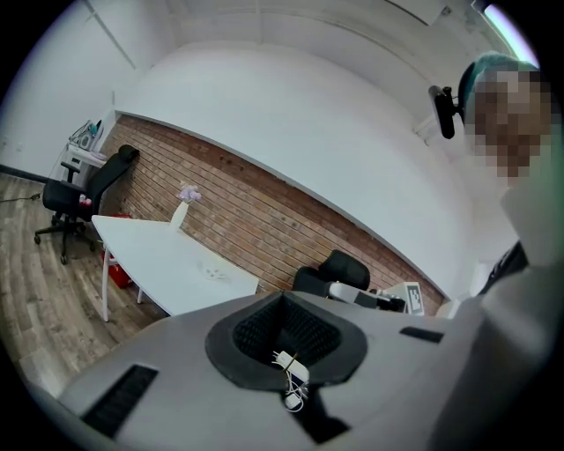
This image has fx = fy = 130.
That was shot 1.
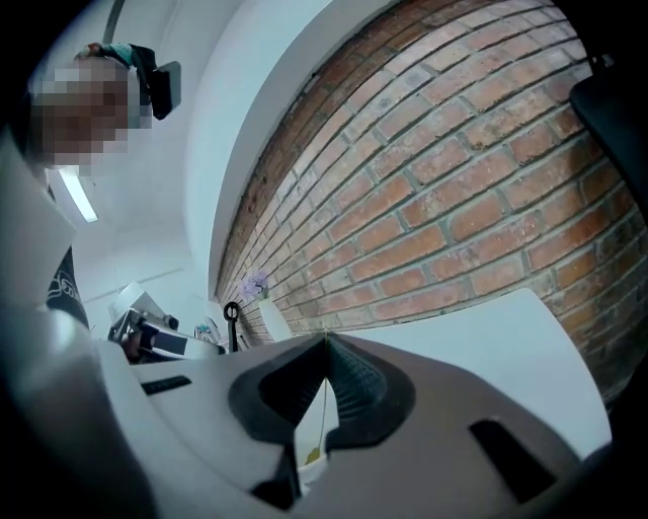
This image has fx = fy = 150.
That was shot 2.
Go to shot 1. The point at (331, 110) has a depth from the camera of 878 mm.
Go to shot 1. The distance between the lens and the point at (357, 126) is 889 mm.
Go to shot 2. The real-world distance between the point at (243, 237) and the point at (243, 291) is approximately 443 mm.
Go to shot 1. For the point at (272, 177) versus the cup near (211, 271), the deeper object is the point at (272, 177).
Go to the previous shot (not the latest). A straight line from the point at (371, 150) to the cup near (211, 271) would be 1387 mm long.
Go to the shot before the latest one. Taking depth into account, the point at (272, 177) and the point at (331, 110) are 788 mm apart.
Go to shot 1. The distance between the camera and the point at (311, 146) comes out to 846 mm.
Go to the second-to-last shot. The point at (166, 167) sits 922 mm from the camera.
